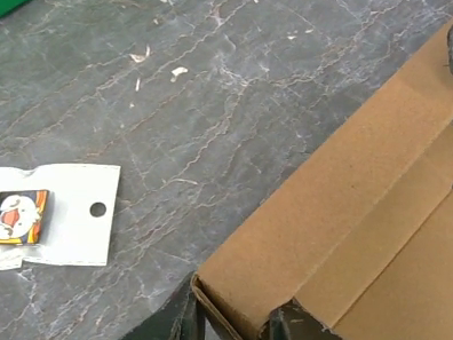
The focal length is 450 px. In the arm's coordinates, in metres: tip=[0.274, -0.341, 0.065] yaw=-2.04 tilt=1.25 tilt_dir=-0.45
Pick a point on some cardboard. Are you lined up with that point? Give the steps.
Cardboard: at (430, 274)
Spot straight below the gripper: (233, 285)
Error right in the image ≈ 0.083 m
Error up in the image ≈ 0.015 m
Image right, in the arm's axes = (cos(yaw), sin(yaw)) = (cos(-2.04), sin(-2.04)) = (-0.452, -0.892)
Image up, in the arm's axes = (-sin(yaw), cos(yaw)) = (0.892, -0.452)
Move = error right × image right + error up × image up = 0.083 × (-0.452, -0.892) + 0.015 × (0.892, -0.452) = (-0.024, -0.081) m
New position = tip + move = (0.274, -0.341) + (-0.024, -0.081) = (0.250, -0.422) m
Distance to move = √((-0.024)² + (-0.081)²) = 0.084 m
Lined up (within 0.02 m)? 0.084 ≥ 0.02, so no
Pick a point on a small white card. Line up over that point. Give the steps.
Small white card: at (77, 213)
Spot straight below the gripper: (233, 285)
Error right in the image ≈ -0.075 m
Error up in the image ≈ 0.046 m
Image right, in the arm's axes = (cos(yaw), sin(yaw)) = (cos(-2.04), sin(-2.04)) = (-0.452, -0.892)
Image up, in the arm's axes = (-sin(yaw), cos(yaw)) = (0.892, -0.452)
Move = error right × image right + error up × image up = -0.075 × (-0.452, -0.892) + 0.046 × (0.892, -0.452) = (0.075, 0.046) m
New position = tip + move = (0.274, -0.341) + (0.075, 0.046) = (0.349, -0.295) m
Distance to move = √(0.075² + 0.046²) = 0.088 m
Already lined up (within 0.02 m)? 0.088 ≥ 0.02, so no
